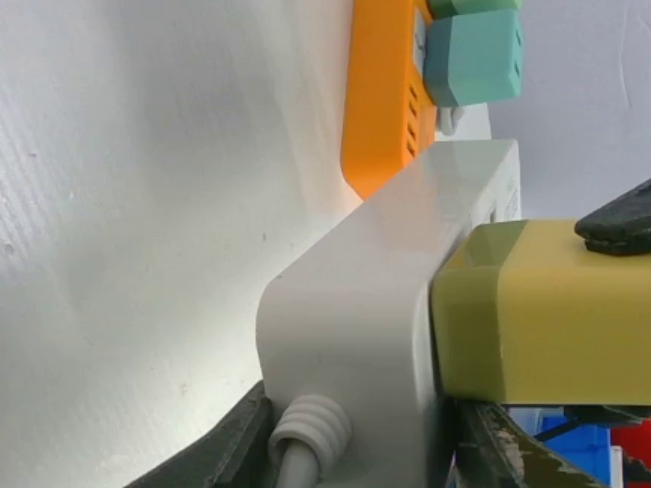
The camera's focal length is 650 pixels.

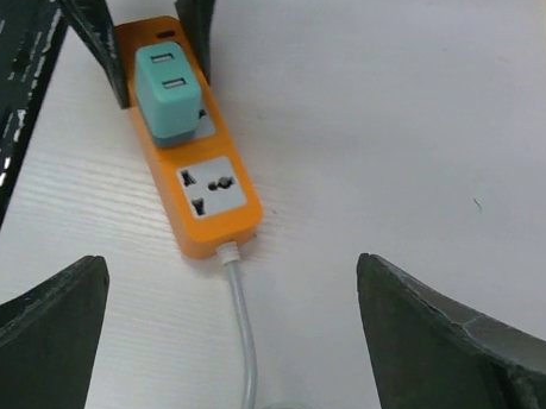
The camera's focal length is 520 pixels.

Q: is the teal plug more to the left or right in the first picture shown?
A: right
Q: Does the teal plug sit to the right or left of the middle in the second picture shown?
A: left
